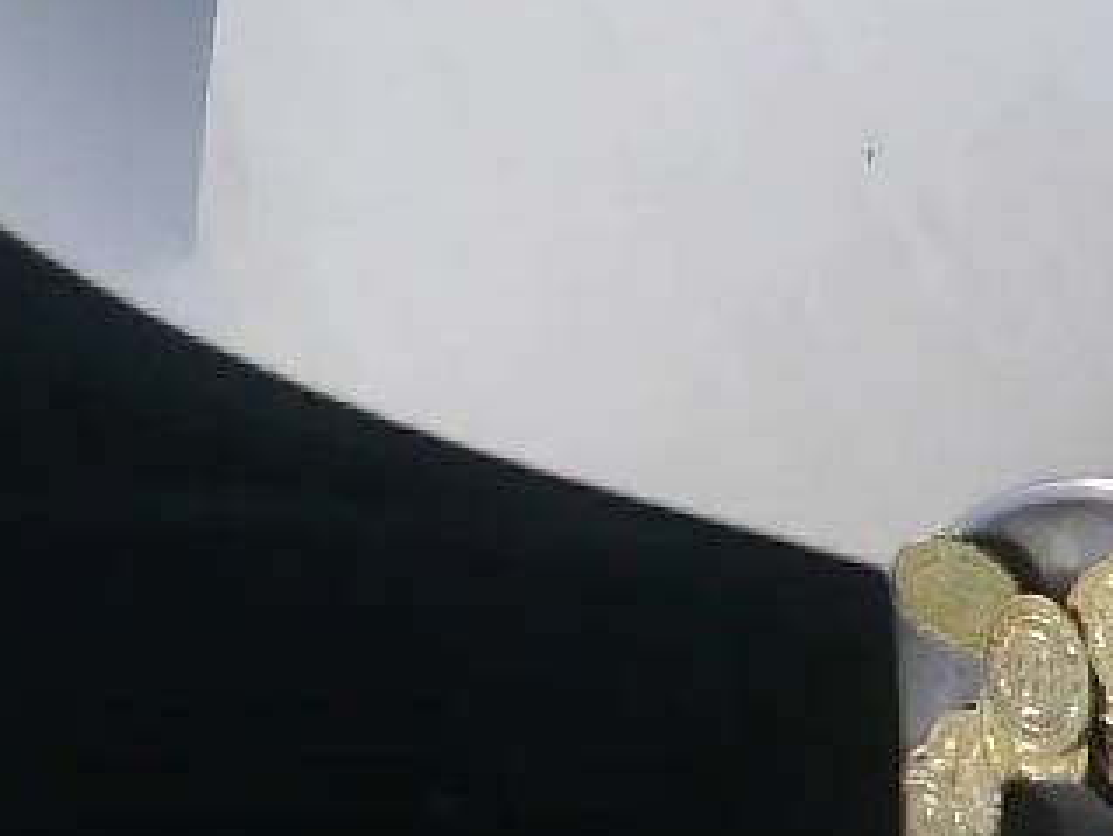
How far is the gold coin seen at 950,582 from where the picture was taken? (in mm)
Approximately 394 millimeters
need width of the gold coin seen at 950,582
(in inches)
Approximately 1.1 inches
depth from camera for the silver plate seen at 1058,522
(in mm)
Approximately 367 millimeters
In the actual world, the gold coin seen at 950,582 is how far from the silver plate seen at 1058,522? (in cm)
Approximately 3.8 centimeters
